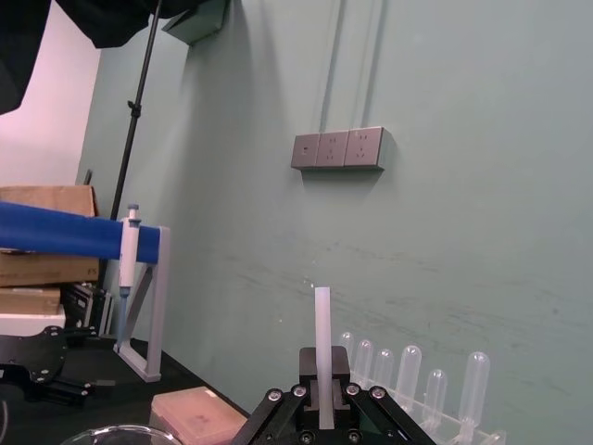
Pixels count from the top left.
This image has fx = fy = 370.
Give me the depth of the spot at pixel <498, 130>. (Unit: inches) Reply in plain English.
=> The spot at pixel <498, 130> sits 25.8 inches from the camera.
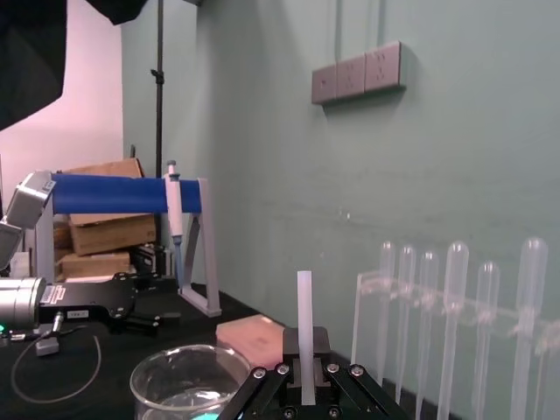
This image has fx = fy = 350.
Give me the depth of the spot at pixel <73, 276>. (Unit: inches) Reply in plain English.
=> The spot at pixel <73, 276> sits 62.5 inches from the camera.
